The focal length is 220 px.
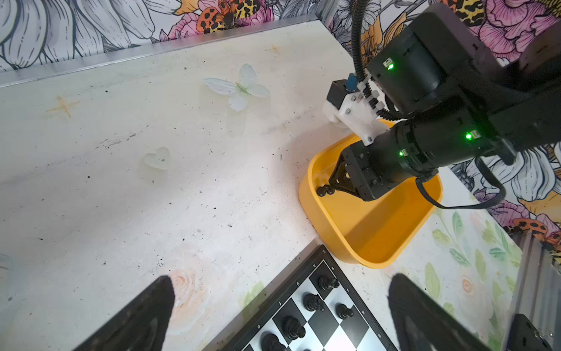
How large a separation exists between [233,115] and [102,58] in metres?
0.22

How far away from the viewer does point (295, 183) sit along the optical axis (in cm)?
36.5

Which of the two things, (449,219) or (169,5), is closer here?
(169,5)

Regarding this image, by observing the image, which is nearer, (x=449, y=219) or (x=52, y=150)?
(x=52, y=150)

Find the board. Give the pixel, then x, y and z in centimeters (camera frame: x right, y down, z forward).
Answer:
(272, 310), at (-1.0, 14.7, 27.0)

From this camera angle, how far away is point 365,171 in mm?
255

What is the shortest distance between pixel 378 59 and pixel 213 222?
0.26 m

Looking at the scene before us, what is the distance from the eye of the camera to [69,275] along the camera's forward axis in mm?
238

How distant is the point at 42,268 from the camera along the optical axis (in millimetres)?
233

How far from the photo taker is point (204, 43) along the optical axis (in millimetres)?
423

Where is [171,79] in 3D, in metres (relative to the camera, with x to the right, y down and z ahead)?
(-0.182, -0.150, 0.366)

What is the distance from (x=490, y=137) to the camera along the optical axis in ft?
0.56

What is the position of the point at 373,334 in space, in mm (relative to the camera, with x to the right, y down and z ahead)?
(120, 191, 297)

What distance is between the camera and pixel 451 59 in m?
0.16

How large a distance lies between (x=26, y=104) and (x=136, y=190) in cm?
17.5

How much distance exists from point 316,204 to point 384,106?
140 millimetres

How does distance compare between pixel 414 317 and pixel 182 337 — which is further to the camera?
pixel 182 337

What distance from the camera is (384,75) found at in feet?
0.63
